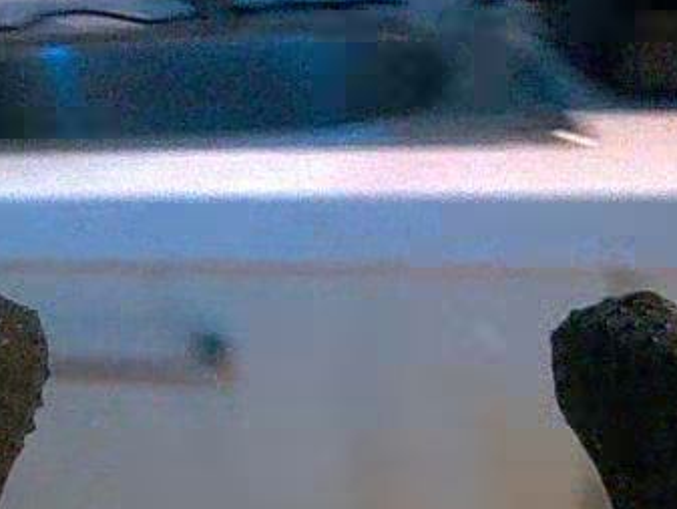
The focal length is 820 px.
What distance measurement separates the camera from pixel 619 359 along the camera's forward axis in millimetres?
93

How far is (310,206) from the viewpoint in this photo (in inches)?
13.15

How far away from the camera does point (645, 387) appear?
0.290 ft

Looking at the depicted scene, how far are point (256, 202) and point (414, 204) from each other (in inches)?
2.57

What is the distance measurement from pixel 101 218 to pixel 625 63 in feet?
0.982

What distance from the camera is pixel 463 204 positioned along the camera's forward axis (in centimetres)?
33.1

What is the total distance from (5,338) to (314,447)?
316 mm

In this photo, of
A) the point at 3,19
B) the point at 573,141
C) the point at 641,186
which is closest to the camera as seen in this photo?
the point at 641,186

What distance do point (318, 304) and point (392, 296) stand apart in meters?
0.032

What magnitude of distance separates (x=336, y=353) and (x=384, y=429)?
47mm

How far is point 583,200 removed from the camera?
0.325 metres

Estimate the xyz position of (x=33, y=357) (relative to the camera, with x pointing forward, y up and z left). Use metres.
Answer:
(0.097, -0.013, 0.038)

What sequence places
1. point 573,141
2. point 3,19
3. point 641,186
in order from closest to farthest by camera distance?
point 641,186, point 573,141, point 3,19

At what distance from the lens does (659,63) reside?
1.500 ft

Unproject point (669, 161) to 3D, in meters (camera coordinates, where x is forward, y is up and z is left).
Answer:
(0.355, 0.039, -0.138)

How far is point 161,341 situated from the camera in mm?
367

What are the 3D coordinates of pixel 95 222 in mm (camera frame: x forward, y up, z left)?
(344, 14, 107)

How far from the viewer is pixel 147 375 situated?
0.377 m

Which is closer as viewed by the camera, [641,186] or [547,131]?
[641,186]

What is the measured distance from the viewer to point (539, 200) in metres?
0.328

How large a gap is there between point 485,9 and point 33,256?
484mm

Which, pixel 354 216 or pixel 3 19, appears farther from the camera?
pixel 3 19
